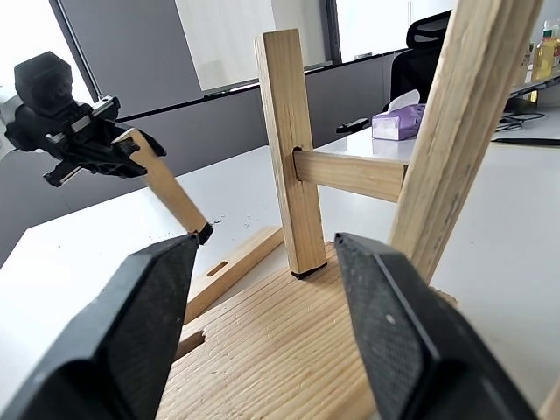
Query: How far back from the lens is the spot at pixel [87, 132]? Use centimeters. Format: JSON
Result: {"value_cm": 24.1}
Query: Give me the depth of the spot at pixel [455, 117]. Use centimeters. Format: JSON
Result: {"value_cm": 10.9}
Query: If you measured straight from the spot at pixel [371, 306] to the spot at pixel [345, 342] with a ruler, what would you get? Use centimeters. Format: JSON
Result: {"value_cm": 12.8}
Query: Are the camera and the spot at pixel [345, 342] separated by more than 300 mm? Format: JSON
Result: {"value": false}
